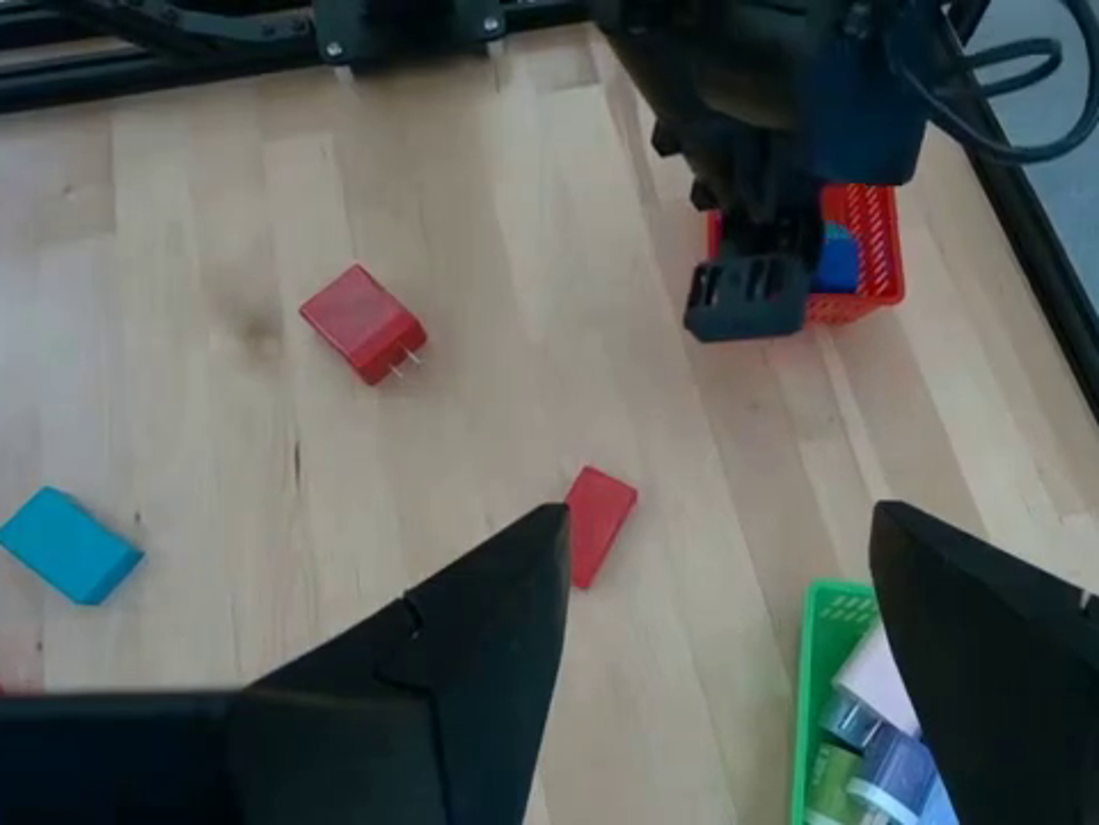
longest side of the pale blue block at (x=76, y=553) = 6.6 centimeters
camera range to the green basket = 39.0 centimeters
